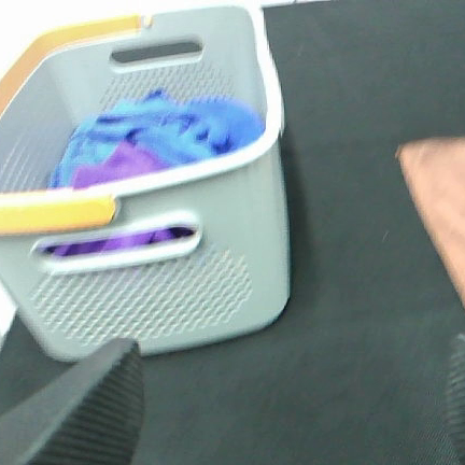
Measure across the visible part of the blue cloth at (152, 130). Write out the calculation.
Actual size ≈ 21.9 cm
Edge pixels: (66, 147), (251, 112)
Size in pixels = √((251 - 66)² + (147 - 112)²) = 188 px
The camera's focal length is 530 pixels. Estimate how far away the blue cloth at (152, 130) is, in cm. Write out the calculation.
Depth = focal length · actual size / size in pixels = 530 · 21.9 / 188 = 61.7 cm
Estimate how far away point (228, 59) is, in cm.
66.8
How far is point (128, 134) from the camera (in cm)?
60.2
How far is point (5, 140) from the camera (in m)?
0.499
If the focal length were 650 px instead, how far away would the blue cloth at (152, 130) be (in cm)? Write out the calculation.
Depth = focal length · actual size / size in pixels = 650 · 21.9 / 188 = 75.7 cm
